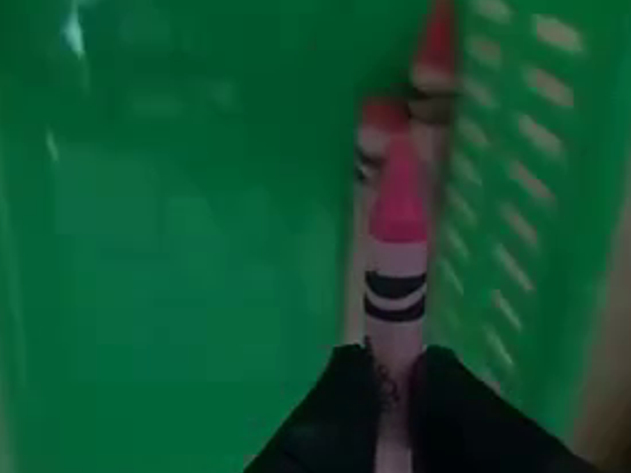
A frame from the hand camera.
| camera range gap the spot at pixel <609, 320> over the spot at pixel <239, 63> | 1 inch |
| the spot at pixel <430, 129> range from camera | 5 inches |
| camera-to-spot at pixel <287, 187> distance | 6 inches |
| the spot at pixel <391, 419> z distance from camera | 4 inches |
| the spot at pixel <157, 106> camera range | 5 inches |
